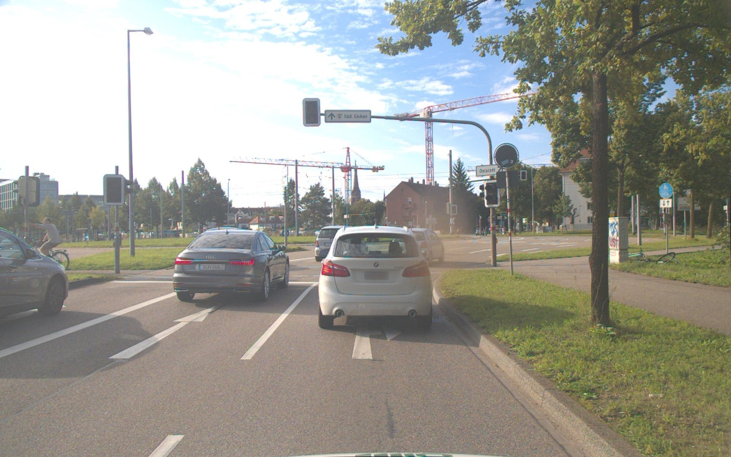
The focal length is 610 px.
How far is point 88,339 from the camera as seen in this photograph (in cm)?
858

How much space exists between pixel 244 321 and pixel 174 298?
4.04m

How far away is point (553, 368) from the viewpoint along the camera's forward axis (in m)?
5.99

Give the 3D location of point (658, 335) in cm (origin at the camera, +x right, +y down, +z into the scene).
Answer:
(348, 129, 747)

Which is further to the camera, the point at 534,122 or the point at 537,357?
the point at 534,122

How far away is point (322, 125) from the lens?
75.6ft

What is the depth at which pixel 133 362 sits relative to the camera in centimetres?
721

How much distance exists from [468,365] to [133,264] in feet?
64.3

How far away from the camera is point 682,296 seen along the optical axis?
448 inches

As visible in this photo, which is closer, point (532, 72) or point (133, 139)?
point (532, 72)

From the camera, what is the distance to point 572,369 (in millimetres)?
5993

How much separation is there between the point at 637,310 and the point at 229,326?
6.32 meters

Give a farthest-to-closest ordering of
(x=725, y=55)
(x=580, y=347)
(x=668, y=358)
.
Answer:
1. (x=725, y=55)
2. (x=580, y=347)
3. (x=668, y=358)

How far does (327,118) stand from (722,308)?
1612 cm

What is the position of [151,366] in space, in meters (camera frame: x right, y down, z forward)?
(-2.47, 1.51, 6.89)

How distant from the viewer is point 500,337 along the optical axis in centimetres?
775

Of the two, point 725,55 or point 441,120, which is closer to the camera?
point 725,55

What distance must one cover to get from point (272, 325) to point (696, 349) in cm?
605

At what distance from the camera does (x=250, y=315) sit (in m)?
11.1

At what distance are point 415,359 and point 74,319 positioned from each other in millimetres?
6500

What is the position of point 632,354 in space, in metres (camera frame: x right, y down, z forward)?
(2.73, 1.29, 6.42)

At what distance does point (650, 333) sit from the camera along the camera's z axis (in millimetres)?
7702

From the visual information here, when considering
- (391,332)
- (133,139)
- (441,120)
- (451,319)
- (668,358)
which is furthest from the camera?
(133,139)
